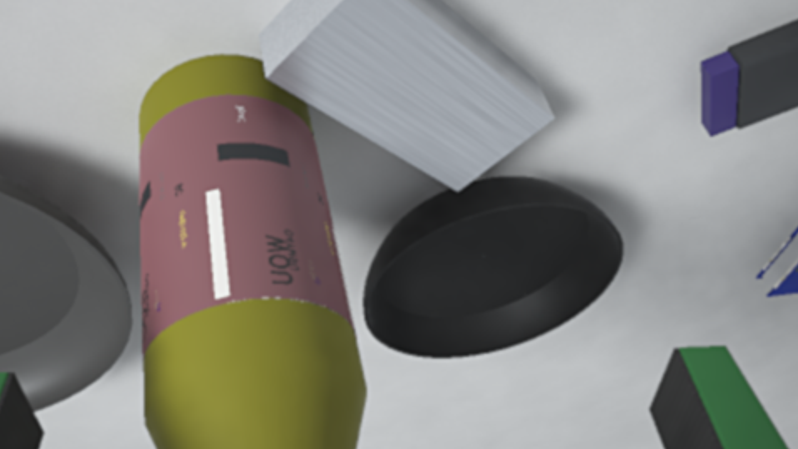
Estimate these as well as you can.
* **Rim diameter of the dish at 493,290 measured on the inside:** 0.09 meters
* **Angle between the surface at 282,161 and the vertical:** 0°
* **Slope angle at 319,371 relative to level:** 69°
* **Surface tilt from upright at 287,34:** 0°
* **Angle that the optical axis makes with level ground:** 37°
